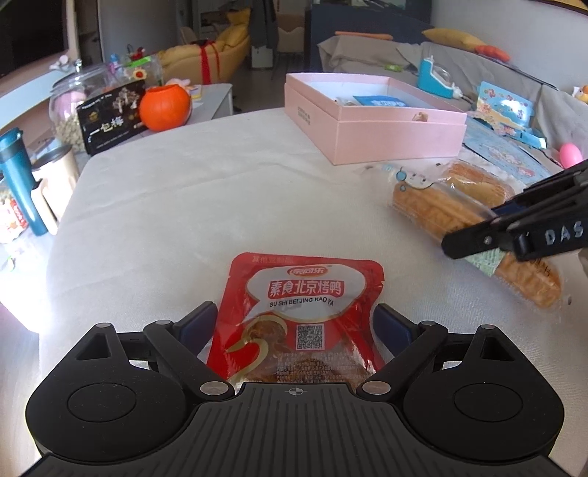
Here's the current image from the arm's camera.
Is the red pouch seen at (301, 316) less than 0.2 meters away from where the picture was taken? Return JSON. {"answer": true}
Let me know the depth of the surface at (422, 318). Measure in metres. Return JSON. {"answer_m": 0.152}
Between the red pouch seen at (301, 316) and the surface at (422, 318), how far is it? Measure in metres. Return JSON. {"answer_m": 0.079}
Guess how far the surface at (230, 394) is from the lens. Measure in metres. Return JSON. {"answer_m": 0.059}
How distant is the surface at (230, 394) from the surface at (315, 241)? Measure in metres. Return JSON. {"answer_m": 0.149}
